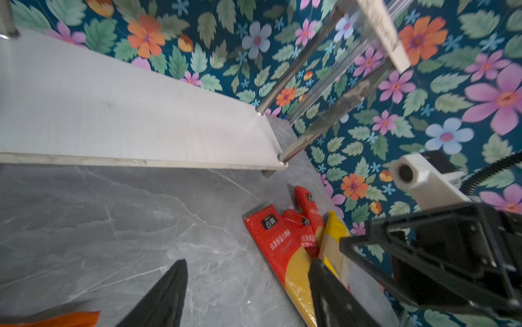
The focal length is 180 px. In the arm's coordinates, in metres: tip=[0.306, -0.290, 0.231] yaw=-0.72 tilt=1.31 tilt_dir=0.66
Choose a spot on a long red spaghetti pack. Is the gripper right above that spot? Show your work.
Long red spaghetti pack: pixel (287, 257)
Spot straight below the gripper: (146, 323)
Gap right in the picture ≈ 0.211 m
Gap up in the picture ≈ 0.101 m
Picture right, in the arm's axes = (cos(yaw), sin(yaw)) = (cos(-0.72), sin(-0.72)) = (0.752, -0.659)
Picture up, in the arm's axes = (-sin(yaw), cos(yaw)) = (0.659, 0.752)
Move = gap right · picture right + gap up · picture up = 0.211 · (0.752, -0.659) + 0.101 · (0.659, 0.752) = (0.225, -0.063) m
Goal = tip + move = (0.306, -0.290) + (0.225, -0.063) = (0.531, -0.353) m
Distance to move = √(0.225² + (-0.063)²) = 0.234 m
Lined up (within 0.02 m)? 0.234 ≥ 0.02, so no
